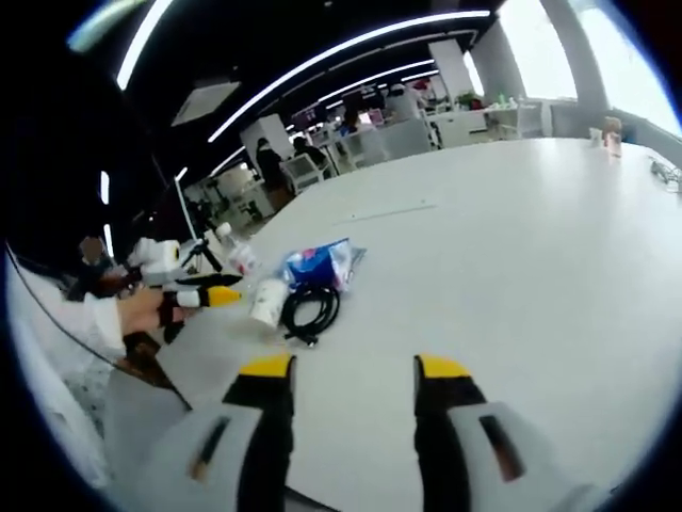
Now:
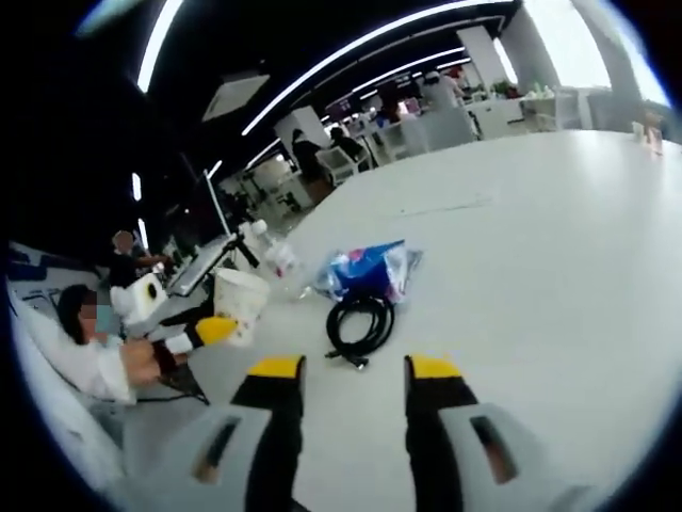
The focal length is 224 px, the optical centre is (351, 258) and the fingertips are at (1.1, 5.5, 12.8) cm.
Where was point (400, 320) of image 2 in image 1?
[344, 305]
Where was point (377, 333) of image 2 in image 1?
[325, 316]
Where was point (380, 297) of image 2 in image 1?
[328, 287]
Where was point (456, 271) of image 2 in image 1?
[396, 264]
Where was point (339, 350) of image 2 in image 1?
[293, 332]
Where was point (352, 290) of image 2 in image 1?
[304, 283]
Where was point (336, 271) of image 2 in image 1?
[290, 267]
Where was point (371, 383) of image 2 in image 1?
[321, 358]
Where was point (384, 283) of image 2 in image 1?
[330, 274]
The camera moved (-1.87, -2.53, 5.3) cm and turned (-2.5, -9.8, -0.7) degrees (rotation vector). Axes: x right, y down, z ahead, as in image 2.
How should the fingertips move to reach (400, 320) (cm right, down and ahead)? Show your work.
Match in image 1: (344, 305)
Lens distortion: small
Without the rotation = (344, 305) rotated by (2.5, 9.8, 0.7) degrees = (382, 295)
Disparity in y = 295 - 320 = -25 px
Pixels from centre = 295 - 258 = 37 px
Depth = (focal length * move down - pixels from centre * move ahead) / disparity = (224 * (-2.53) - 37 * 5.3) / (-25) = (-566.72 - 196.1) / (-25) = -762.82 / (-25) = 30.5 cm
Right of the camera ~ 7.0 cm
Down from the camera ~ 8.8 cm
Offset = (right, down, depth) - fingertips = (7.0, 8.8, 30.5) - (1.1, 5.5, 12.8) = (5.9, 3.3, 17.7) cm
Would closing now pinch that exact spot? no
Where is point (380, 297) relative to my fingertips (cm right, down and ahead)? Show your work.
Match in image 1: (328, 287)
Lens distortion: small
Without the rotation = (328, 287) rotated by (2.5, 9.8, 0.7) degrees = (366, 277)
Disparity in y = 277 - 297 = -20 px
Pixels from centre = 277 - 258 = 19 px
Depth = (focal length * move down - pixels from centre * move ahead) / disparity = (224 * (-2.53) - 19 * 5.3) / (-20) = (-566.72 - 100.7) / (-20) = -667.42 / (-20) = 33.4 cm
Right of the camera ~ 4.5 cm
Down from the camera ~ 5.8 cm
Offset = (right, down, depth) - fingertips = (4.5, 5.8, 33.4) - (1.1, 5.5, 12.8) = (3.4, 0.3, 20.6) cm
Would closing now pinch that exact spot? no
